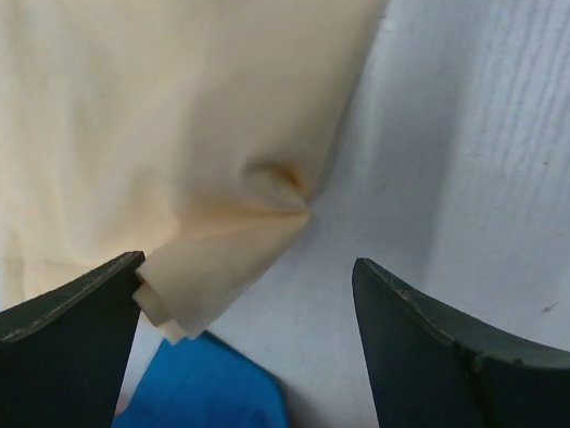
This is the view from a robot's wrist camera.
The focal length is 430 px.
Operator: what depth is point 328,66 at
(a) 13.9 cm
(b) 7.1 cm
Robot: a
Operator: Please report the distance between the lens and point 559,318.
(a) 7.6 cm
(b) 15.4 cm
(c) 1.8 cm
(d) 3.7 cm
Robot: b
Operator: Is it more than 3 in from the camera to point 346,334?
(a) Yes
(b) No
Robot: a
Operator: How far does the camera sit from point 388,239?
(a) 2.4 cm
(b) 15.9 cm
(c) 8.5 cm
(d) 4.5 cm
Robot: b
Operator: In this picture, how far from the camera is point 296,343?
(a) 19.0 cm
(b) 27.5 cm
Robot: a
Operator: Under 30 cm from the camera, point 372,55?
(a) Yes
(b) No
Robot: a
